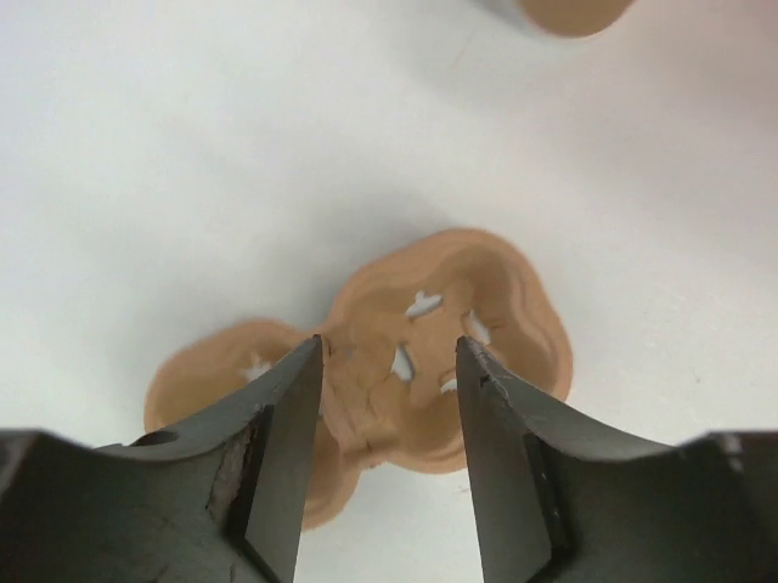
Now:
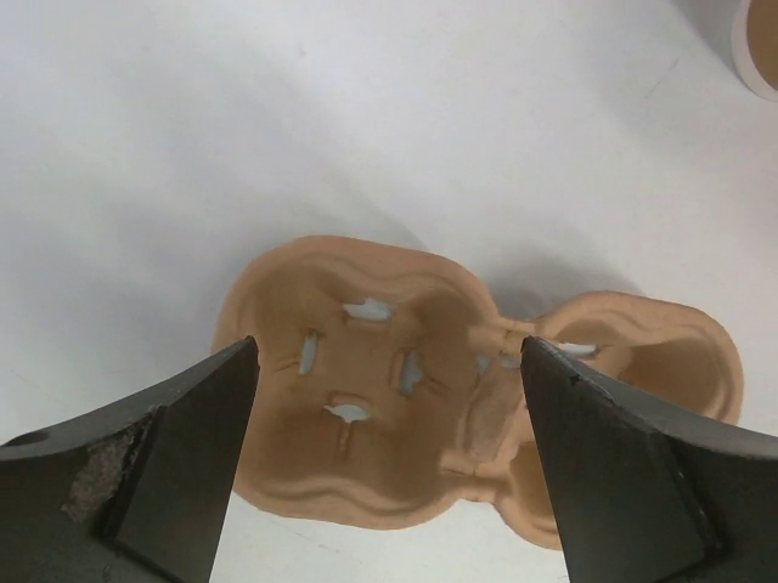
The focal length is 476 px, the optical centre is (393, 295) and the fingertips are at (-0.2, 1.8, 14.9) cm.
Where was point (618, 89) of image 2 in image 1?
[424, 68]
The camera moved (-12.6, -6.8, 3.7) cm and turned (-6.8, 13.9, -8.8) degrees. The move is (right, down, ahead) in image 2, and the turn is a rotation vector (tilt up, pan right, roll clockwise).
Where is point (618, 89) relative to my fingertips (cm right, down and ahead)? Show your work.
In image 1: (424, 68)
Lens distortion: small
Corrected for the turn = (424, 68) rotated by (6.8, -13.9, 8.8) degrees = (348, -8)
Parallax in x = 348 − 618 = -270 px
Pixels from centre = 348 − 393 = -45 px
Depth = (focal length × move right − pixels from centre × move ahead) ÷ parallax = (476 × (-12.6) − (-45) × 3.7) ÷ (-270) = (-5997.6 − (-166.5)) ÷ (-270) = -5831.1 ÷ (-270) = 21.6 cm
Right of the camera ≈ 10.3 cm
Down from the camera ≈ -9.5 cm
From the fingertips = (right, down, depth) − fingertips = (10.3, -9.5, 21.6) − (-0.2, 1.8, 14.9) = (10.5, -11.3, 6.7) cm
Between the fingers? no
